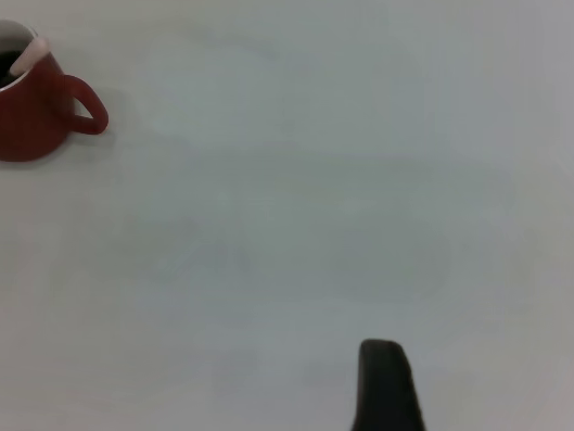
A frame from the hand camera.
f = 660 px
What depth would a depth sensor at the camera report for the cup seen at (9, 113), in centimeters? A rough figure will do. approximately 51 centimeters
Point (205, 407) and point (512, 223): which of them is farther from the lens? point (512, 223)
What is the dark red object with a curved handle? It is a mug.
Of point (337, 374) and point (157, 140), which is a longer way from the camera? point (157, 140)
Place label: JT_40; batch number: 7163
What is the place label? JT_40
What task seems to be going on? Possibly handling a mug
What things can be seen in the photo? A red mug with a pale pinkish item at its rim, a pale smooth surface, and a dark finger-like part at the bottom edge.
